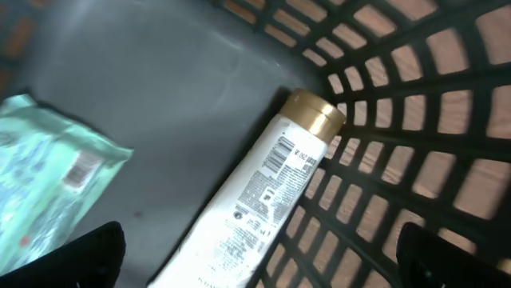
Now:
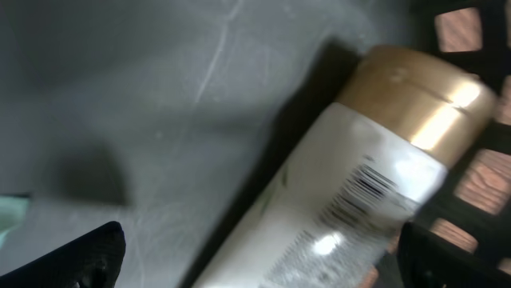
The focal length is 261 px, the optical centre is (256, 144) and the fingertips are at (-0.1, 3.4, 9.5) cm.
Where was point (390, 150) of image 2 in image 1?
[295, 131]
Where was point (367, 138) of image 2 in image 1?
[284, 124]
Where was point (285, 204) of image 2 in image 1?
[250, 158]
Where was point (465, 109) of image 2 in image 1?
[327, 116]
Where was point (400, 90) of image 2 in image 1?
[300, 106]
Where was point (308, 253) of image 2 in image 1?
[259, 183]
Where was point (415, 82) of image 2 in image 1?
[306, 103]
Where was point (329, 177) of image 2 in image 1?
[269, 143]
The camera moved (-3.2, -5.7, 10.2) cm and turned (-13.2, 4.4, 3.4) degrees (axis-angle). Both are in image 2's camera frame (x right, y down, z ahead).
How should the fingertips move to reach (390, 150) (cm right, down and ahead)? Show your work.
Match in image 1: (295, 131)
Lens distortion: small
With the camera's turn undone = (295, 131) rotated by (13.2, -4.4, -3.4) degrees = (273, 67)
Parallax in x = 273 - 390 = -117 px
Pixels from centre = 273 - 256 = 17 px
Depth = (focal length * move right - pixels from centre * move ahead) / parallax = (261 * (-3.2) - 17 * 10.2) / (-117) = (-835.2 - 173.4) / (-117) = -1008.6 / (-117) = 8.6 cm
Right of the camera = (x - centre x) * depth / focal length = (390 - 256) * 8.6 / 261 = 4.4 cm
Down from the camera = (y - centre y) * depth / focal length = (150 - 144) * 8.6 / 261 = 0.2 cm
From the fingertips = (right, down, depth) - fingertips = (4.4, 0.2, 8.6) - (-0.1, 3.4, 9.5) = (4.5, -3.2, -0.9) cm
Would closing now pinch that exact spot? no
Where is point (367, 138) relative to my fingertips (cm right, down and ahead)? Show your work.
Match in image 1: (284, 124)
Lens distortion: small
With the camera's turn undone = (284, 124) rotated by (13.2, -4.4, -3.4) degrees = (261, 60)
Parallax in x = 261 - 367 = -106 px
Pixels from centre = 261 - 256 = 5 px
Depth = (focal length * move right - pixels from centre * move ahead) / parallax = (261 * (-3.2) - 5 * 10.2) / (-106) = (-835.2 - 51) / (-106) = -886.2 / (-106) = 8.4 cm
Right of the camera = (x - centre x) * depth / focal length = (367 - 256) * 8.4 / 261 = 3.6 cm
Down from the camera = (y - centre y) * depth / focal length = (138 - 144) * 8.4 / 261 = -0.2 cm
From the fingertips = (right, down, depth) - fingertips = (3.6, -0.2, 8.4) - (-0.1, 3.4, 9.5) = (3.7, -3.6, -1.1) cm
Would closing now pinch that exact spot? no
